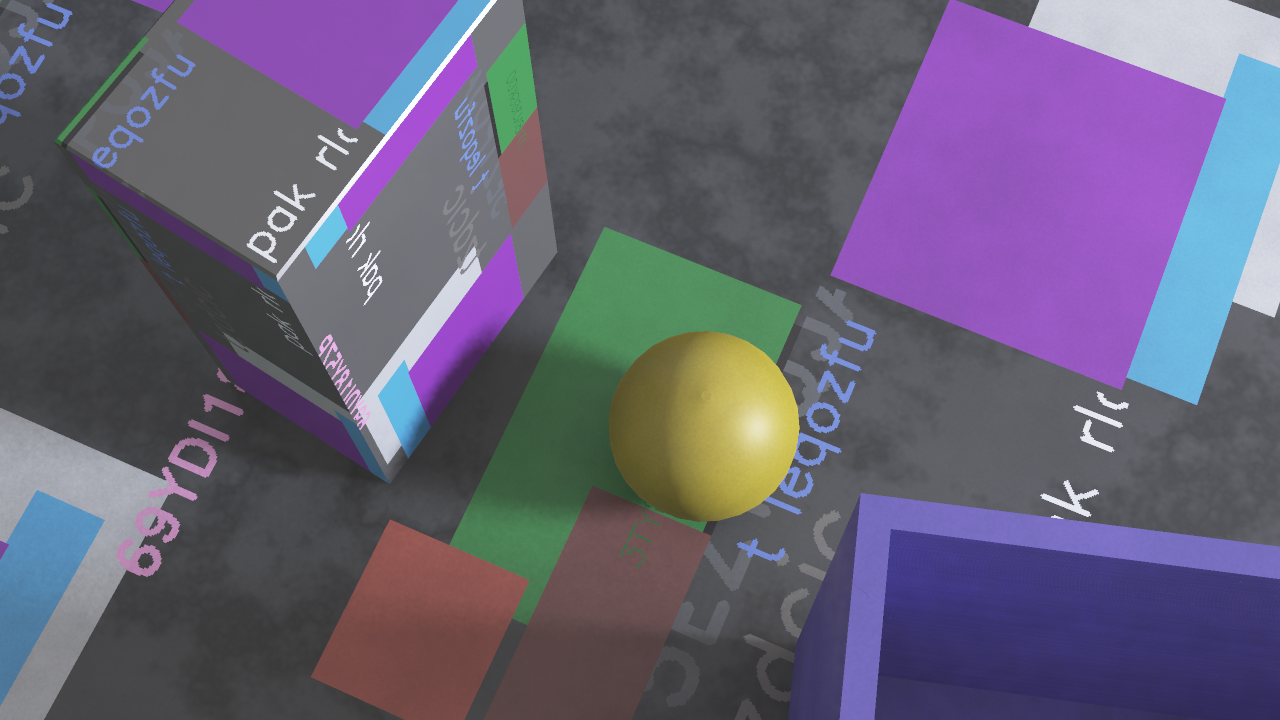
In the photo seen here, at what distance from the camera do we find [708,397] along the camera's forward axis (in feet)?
1.541

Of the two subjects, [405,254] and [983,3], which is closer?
[405,254]

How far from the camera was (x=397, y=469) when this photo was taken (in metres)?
0.519

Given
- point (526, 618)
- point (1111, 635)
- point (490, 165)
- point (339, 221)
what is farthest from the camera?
point (526, 618)

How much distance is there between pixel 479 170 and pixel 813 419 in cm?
14.7

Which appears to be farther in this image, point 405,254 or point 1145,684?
point 1145,684

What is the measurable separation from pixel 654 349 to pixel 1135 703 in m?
0.173

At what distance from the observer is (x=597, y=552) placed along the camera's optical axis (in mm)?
513

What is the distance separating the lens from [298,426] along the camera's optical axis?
1.731 ft

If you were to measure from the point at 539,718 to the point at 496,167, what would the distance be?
16.5cm

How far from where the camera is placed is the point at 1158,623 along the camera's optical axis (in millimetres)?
386

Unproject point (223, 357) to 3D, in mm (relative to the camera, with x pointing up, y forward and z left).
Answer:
(1, 499, 125)

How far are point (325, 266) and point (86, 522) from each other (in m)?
0.181

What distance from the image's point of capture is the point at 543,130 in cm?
56.3

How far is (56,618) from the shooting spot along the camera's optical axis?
0.507 metres

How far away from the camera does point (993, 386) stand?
530 mm

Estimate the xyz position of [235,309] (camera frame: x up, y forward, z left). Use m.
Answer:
(0.013, 0.423, 0.103)
